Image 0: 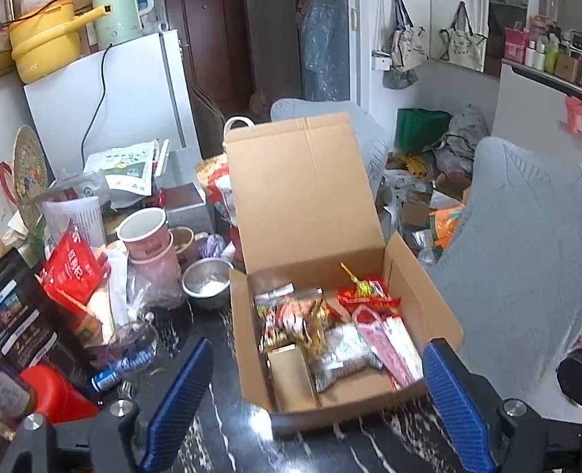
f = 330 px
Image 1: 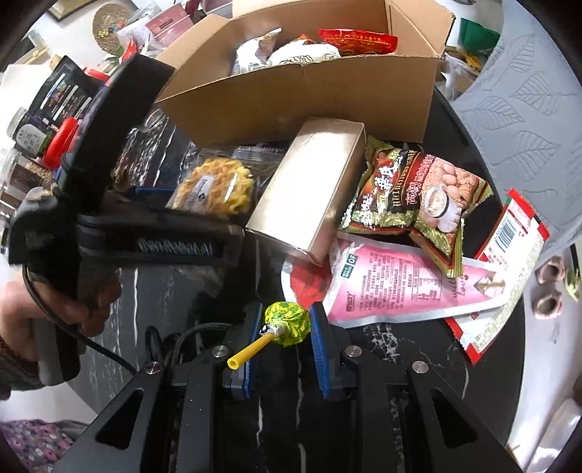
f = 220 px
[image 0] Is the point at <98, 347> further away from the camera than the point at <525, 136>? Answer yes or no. No
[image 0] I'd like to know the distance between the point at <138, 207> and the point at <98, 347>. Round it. Around 34 centimeters, point to point.
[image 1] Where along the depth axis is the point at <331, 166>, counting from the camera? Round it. Around 13 centimeters.
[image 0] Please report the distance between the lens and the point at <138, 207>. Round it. The depth is 69 centimeters.
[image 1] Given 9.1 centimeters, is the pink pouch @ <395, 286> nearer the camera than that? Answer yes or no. No
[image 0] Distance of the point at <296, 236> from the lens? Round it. 53 centimeters.
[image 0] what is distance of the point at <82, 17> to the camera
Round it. About 61 centimeters from the camera.
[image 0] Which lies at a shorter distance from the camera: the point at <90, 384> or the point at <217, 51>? The point at <90, 384> is nearer.
